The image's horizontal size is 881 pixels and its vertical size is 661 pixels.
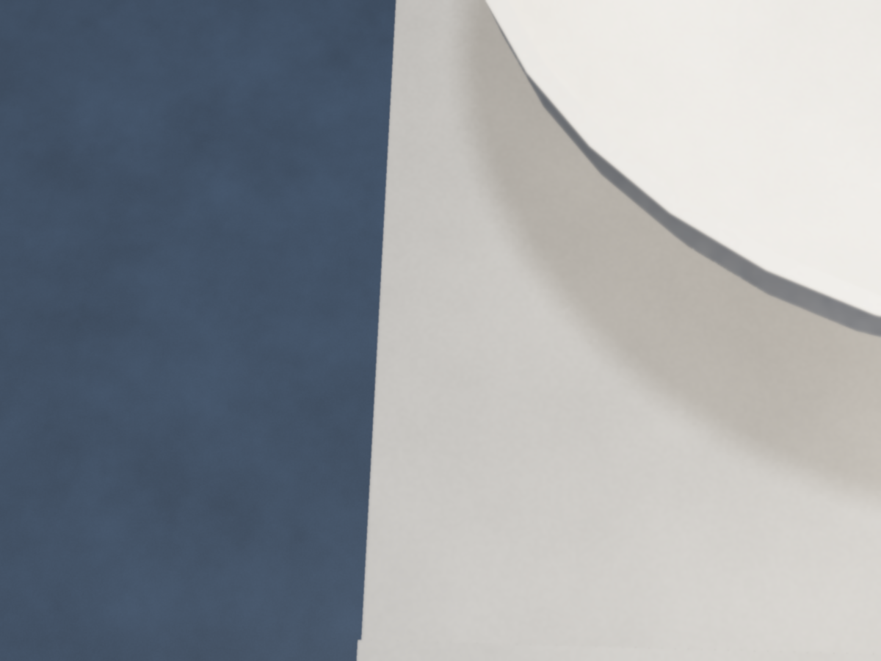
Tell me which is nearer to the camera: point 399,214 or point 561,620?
point 561,620

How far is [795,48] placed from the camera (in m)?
0.277

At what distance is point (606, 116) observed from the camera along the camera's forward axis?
249 millimetres

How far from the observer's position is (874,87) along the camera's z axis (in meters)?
0.272

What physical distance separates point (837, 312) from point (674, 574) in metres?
0.050

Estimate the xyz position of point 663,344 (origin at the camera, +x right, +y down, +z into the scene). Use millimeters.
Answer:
(36, 2, 253)

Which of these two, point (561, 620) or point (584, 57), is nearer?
point (561, 620)

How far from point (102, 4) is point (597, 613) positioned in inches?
33.58

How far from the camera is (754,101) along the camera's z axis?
0.271 m

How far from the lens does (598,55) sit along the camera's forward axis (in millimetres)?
260

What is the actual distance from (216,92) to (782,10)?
2.395 ft

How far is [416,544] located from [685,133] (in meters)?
0.083

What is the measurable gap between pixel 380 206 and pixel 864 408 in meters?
0.702

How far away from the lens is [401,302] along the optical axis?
10.12 inches

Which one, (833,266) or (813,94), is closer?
(833,266)

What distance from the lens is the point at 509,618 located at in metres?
0.232

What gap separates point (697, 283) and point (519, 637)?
2.66 inches

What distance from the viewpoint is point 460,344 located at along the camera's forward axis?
253 mm

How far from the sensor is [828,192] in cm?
26.2

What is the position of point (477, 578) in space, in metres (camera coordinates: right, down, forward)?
(0.006, 0.037, 0.235)

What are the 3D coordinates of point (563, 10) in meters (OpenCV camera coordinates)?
(0.020, -0.053, 0.259)
